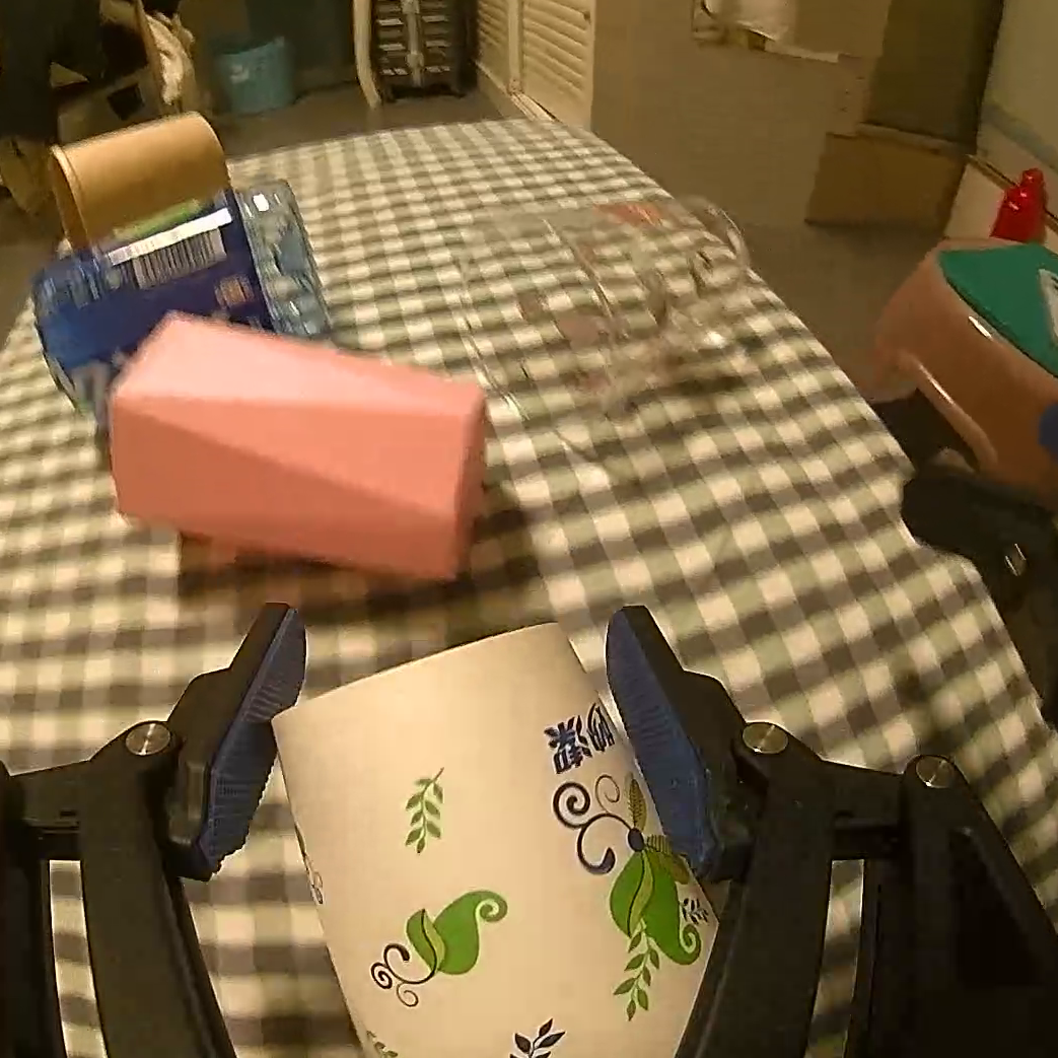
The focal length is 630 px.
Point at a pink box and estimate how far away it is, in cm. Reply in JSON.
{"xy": [249, 439], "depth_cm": 14.4}
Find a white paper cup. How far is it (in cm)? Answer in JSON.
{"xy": [513, 916], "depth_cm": 6.7}
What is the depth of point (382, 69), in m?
1.89
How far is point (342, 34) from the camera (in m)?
1.98
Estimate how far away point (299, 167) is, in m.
0.39
